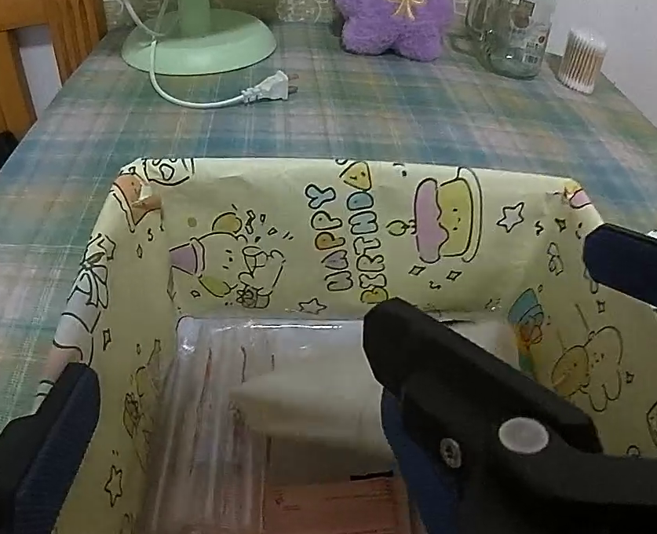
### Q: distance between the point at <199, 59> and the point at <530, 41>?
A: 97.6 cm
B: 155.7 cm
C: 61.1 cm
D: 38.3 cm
D

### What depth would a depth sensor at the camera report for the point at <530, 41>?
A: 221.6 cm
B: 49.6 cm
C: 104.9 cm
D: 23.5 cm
B

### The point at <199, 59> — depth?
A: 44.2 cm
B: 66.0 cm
A

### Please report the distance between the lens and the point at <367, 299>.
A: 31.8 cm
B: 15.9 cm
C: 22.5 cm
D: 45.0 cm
C

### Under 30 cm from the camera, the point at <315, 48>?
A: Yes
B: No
B

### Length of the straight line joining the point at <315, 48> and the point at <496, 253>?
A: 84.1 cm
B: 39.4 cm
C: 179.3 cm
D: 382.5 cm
B

